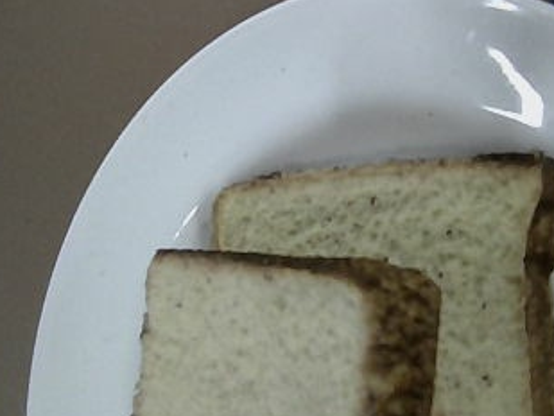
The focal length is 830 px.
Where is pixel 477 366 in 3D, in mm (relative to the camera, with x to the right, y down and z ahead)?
(48, 38, 202)

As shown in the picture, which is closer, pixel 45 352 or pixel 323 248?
pixel 323 248

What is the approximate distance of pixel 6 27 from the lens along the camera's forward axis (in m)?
0.395

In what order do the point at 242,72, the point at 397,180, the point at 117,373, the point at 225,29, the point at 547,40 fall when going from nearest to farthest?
the point at 547,40 → the point at 397,180 → the point at 242,72 → the point at 117,373 → the point at 225,29

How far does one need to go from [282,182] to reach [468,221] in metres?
0.063

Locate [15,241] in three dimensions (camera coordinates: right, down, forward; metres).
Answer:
(-0.112, 0.014, 0.359)

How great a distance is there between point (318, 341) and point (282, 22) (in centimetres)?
12.4

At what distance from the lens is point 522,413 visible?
0.640 feet

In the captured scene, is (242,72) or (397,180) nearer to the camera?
(397,180)

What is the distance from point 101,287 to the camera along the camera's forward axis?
0.927 feet

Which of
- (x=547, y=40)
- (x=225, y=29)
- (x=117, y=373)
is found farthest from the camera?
(x=225, y=29)

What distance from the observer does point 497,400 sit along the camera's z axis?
19.9 cm

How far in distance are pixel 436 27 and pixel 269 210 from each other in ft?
0.239

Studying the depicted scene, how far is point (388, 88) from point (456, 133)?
0.078ft

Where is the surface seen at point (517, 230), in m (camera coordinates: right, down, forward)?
(0.057, 0.005, 0.198)

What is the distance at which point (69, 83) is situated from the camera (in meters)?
0.358

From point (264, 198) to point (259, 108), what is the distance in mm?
29

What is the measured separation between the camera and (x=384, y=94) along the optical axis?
0.761ft

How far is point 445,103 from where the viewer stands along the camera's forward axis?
0.220 m

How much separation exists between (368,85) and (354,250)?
1.86 inches

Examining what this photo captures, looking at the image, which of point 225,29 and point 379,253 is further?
point 225,29

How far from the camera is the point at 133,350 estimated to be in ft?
0.916

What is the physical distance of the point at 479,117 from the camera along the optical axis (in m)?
0.215
